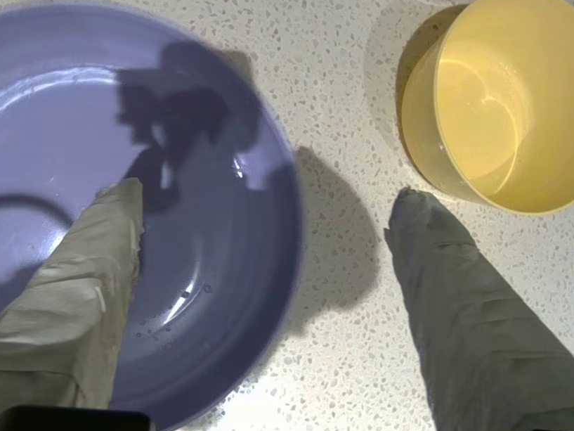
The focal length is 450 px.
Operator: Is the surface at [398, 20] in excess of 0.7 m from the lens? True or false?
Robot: false
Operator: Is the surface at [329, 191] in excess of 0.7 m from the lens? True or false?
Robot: false
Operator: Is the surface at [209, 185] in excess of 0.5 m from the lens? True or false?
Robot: false
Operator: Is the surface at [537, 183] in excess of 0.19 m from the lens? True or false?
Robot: true
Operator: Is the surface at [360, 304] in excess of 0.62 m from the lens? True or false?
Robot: false
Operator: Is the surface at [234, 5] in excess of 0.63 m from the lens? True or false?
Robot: false
